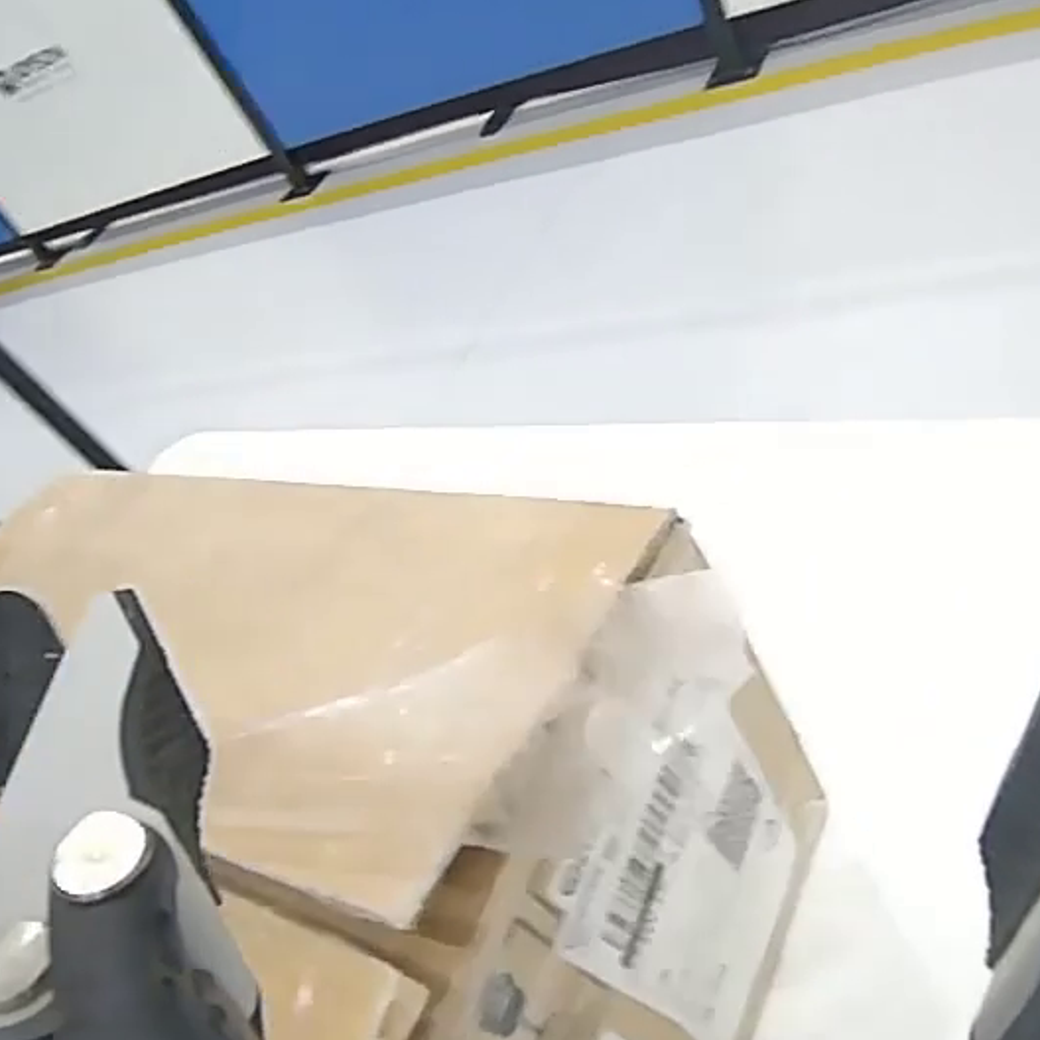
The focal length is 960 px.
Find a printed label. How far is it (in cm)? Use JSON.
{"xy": [678, 889], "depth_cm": 26.0}
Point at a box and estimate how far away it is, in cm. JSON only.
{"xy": [513, 810], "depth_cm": 20.3}
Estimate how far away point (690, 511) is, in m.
0.476
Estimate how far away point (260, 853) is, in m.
0.206
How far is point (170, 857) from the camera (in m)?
0.079
